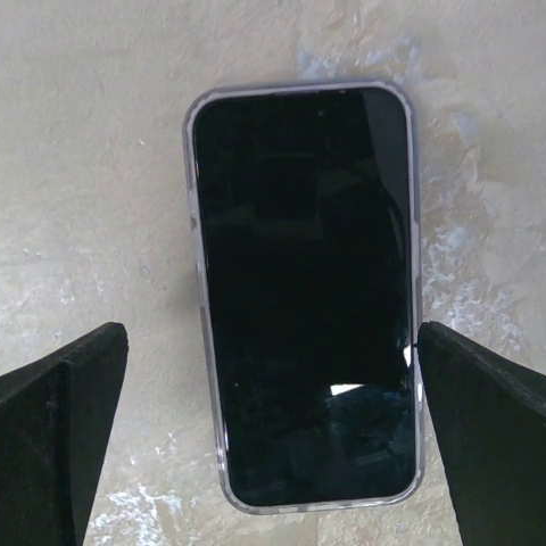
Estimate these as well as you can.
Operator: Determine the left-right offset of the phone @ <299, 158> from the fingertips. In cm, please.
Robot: 0.9 centimeters to the right
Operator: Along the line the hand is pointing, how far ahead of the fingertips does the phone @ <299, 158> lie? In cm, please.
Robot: 5.2 centimeters
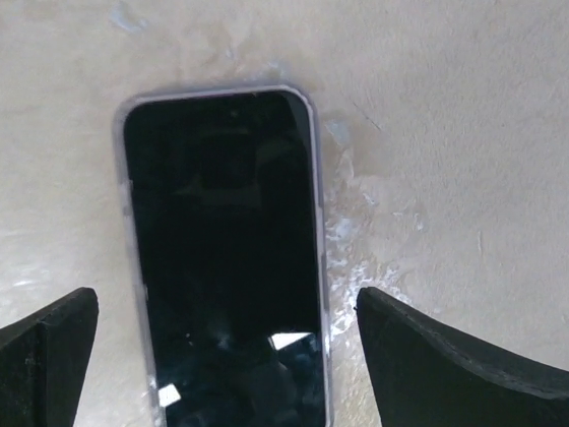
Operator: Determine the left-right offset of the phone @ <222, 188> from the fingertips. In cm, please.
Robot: 0.2 centimeters to the left
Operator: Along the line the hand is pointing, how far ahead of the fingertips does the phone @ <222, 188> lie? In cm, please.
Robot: 4.9 centimeters
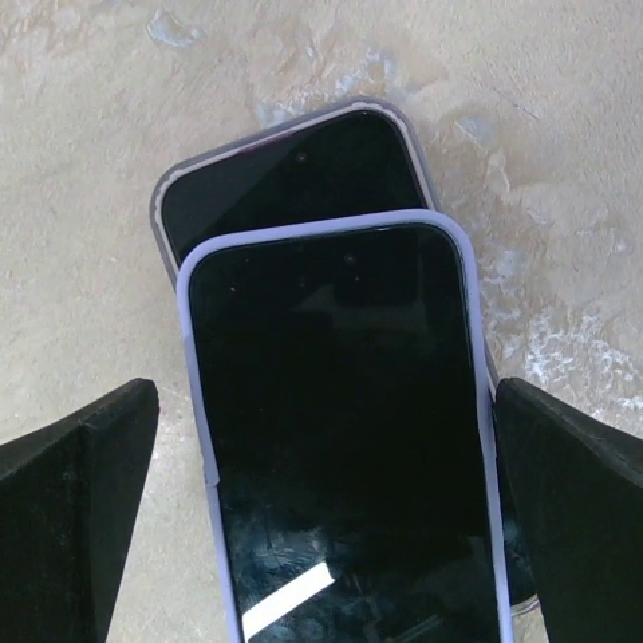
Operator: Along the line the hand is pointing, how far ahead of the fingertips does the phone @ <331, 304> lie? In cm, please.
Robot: 1.5 centimeters
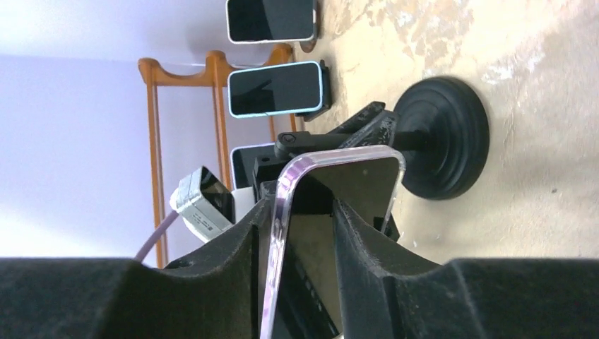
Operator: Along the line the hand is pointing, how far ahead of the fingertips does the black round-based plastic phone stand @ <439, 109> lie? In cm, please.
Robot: 12.2 centimeters
